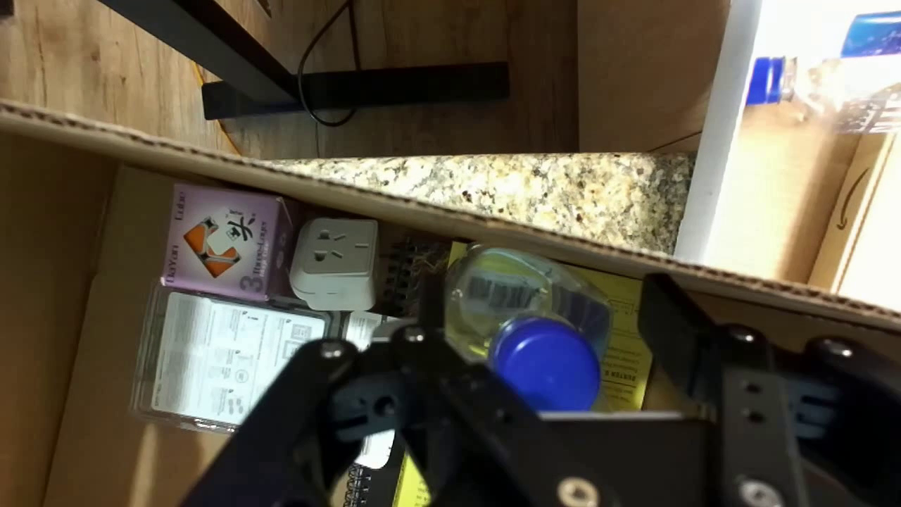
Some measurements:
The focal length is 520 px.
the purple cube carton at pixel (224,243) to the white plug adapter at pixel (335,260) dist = 0.063 m.
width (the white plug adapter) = 0.051 m.
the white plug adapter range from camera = 0.310 m.
